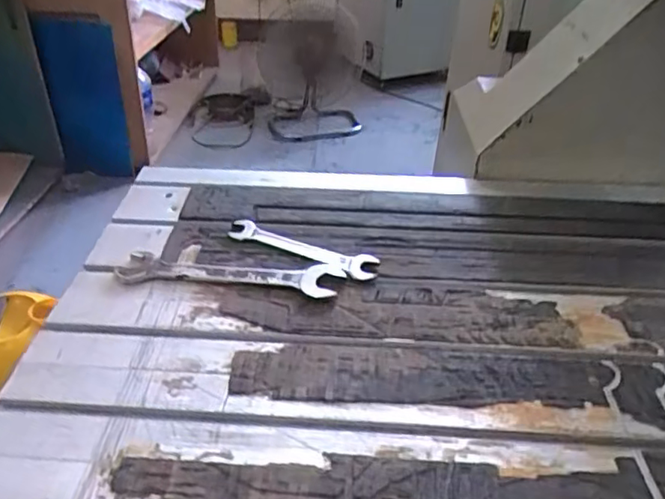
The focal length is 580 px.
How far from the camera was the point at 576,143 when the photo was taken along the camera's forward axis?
0.877 meters

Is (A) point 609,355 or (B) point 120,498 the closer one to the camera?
(B) point 120,498

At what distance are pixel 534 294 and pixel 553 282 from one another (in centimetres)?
3.5

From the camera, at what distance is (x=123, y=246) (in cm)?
71.6

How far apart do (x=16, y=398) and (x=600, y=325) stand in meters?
0.575

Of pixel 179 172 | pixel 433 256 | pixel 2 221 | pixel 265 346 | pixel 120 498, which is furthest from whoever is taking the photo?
pixel 2 221

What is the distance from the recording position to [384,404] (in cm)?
52.5

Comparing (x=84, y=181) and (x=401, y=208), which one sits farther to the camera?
(x=84, y=181)

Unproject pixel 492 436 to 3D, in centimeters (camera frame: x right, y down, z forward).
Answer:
(13.4, 15.8, 50.0)

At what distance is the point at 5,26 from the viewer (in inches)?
78.95

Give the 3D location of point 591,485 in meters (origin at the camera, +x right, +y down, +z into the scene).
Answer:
(0.202, 0.184, 0.468)

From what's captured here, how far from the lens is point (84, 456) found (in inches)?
18.49

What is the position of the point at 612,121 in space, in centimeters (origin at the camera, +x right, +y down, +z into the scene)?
(39.6, -18.2, 85.0)

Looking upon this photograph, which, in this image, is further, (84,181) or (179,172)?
(84,181)

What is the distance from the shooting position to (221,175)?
863 mm

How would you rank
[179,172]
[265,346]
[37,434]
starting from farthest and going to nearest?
[179,172] → [265,346] → [37,434]

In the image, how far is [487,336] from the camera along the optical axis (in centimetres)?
60.0

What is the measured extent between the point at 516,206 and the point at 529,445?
1.299ft

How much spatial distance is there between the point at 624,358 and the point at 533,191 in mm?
333

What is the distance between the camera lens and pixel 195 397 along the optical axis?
52.3 cm

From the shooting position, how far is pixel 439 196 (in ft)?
2.696

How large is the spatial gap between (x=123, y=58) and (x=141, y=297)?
178.4 cm

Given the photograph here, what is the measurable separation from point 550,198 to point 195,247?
49.7cm
